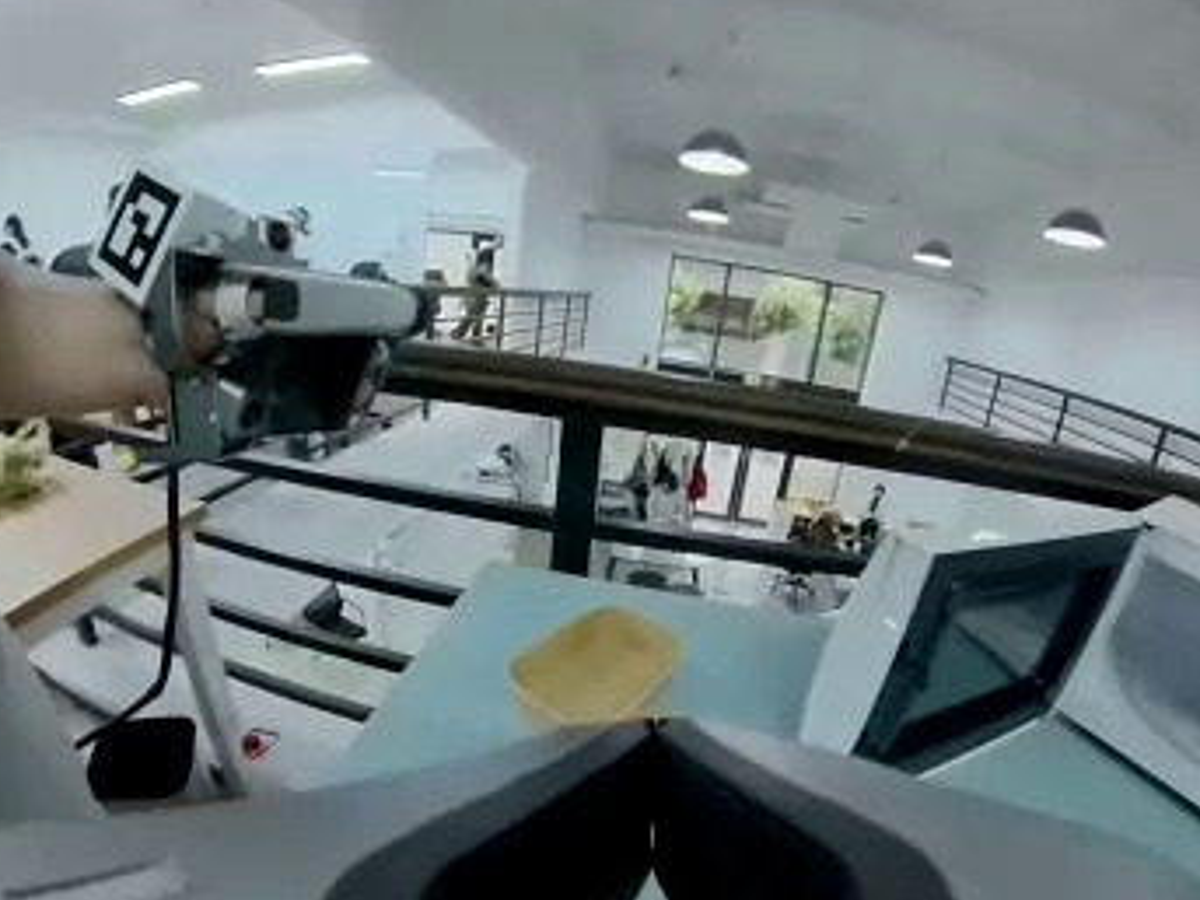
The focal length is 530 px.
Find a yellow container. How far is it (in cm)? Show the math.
Location: (600, 670)
Endpoints: (513, 684), (684, 650)
Apparent size = √((684 - 513)² + (684 - 650)²) = 174 px
Actual size ≈ 17.3 cm
Depth = focal length · actual size / apparent size = 530 · 17.3 / 174 = 52.7 cm
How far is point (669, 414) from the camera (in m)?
0.702
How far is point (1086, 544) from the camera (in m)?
0.380
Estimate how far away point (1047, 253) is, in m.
5.363
